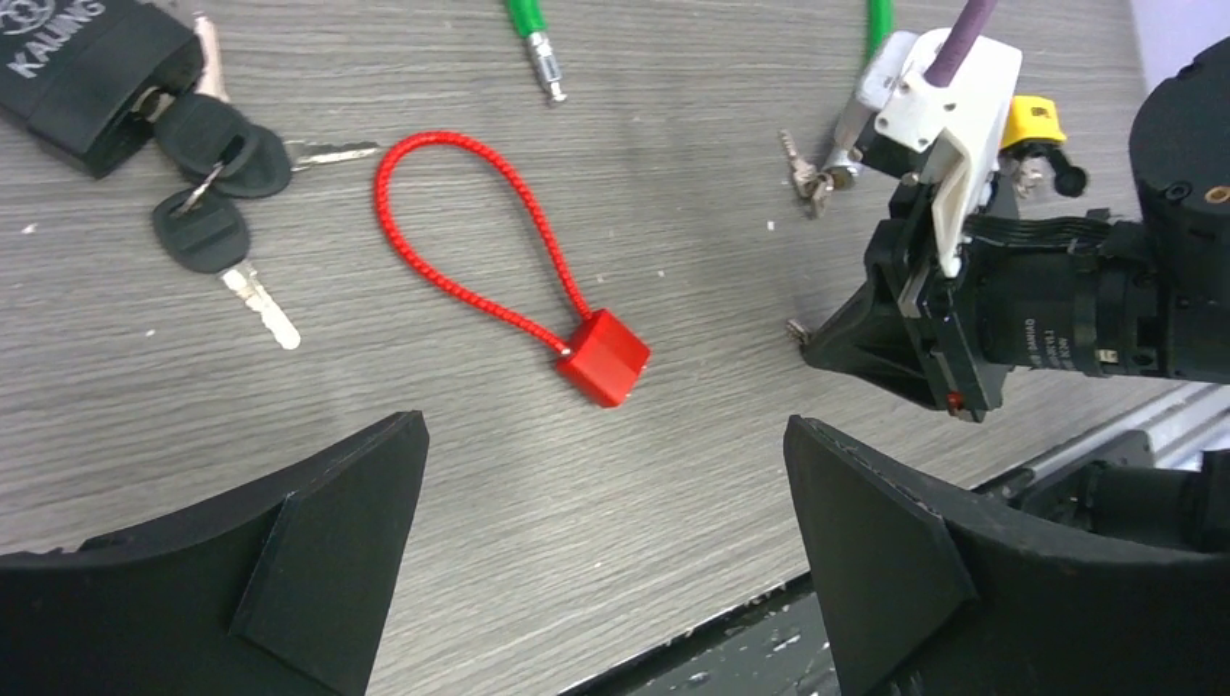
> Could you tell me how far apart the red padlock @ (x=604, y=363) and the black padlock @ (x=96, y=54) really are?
198 millimetres
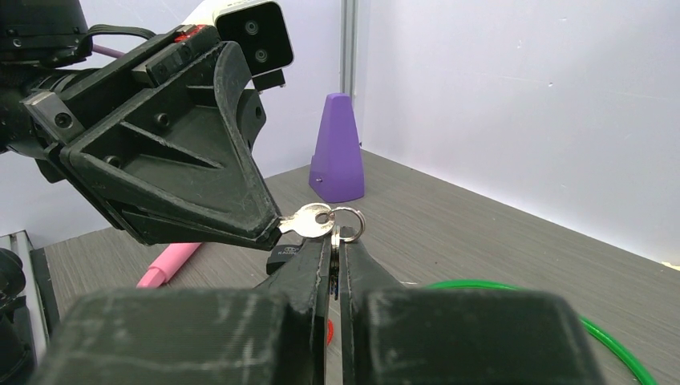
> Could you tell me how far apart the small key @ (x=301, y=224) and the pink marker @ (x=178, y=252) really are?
437 millimetres
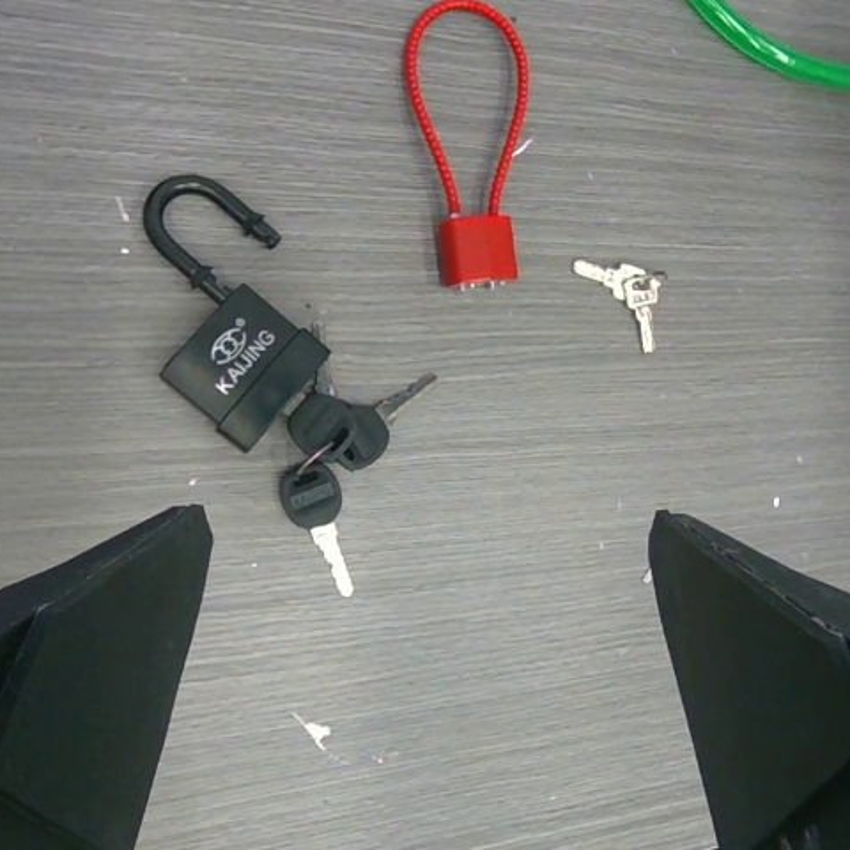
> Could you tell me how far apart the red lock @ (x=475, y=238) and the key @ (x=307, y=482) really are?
136 millimetres
